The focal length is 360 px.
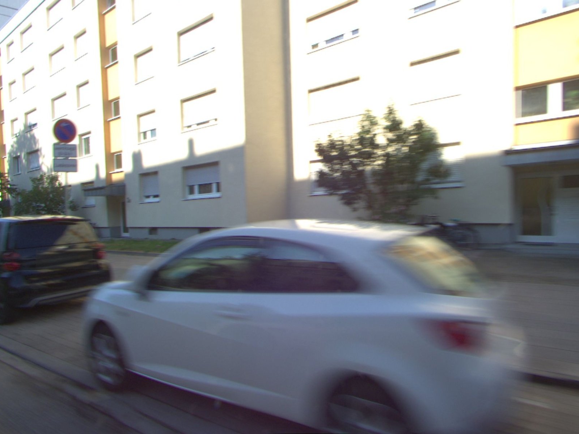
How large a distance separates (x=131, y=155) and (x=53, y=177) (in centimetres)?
581

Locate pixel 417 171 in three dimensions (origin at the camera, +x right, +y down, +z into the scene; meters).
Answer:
(3.56, -1.22, 9.70)

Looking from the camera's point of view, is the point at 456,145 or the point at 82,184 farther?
the point at 82,184

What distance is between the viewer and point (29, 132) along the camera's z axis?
89.4 ft

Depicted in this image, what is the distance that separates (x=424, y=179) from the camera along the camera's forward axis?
11821 millimetres

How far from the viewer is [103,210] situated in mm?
20481

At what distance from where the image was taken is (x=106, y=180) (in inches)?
792

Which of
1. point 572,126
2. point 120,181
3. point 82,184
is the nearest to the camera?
point 572,126

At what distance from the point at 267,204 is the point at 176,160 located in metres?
4.89

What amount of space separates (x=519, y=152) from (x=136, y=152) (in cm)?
1629

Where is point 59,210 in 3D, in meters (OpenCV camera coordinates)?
(-12.92, -0.35, 20.84)

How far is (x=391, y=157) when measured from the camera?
32.5 feet

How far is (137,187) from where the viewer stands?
1813cm

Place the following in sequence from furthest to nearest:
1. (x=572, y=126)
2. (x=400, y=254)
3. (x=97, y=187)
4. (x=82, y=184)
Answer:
(x=82, y=184) → (x=97, y=187) → (x=572, y=126) → (x=400, y=254)

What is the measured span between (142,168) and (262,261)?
670 inches

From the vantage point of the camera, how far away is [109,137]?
2019 centimetres

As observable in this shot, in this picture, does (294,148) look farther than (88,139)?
No

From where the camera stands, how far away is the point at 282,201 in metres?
15.0

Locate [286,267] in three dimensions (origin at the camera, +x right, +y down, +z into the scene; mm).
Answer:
(-23, 363, 2652)

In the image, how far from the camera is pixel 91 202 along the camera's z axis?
71.4ft

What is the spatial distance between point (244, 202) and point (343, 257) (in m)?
11.5

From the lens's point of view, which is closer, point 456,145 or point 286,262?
point 286,262

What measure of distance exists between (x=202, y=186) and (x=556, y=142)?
12978mm
